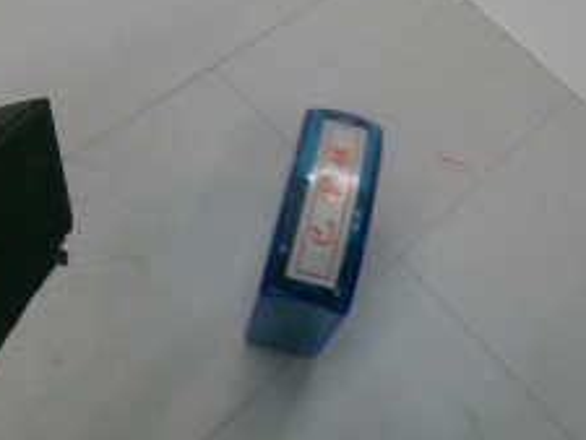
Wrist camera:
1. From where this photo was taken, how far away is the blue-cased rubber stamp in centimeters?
11.7 cm
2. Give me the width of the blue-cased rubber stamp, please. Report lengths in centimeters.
1.8 cm
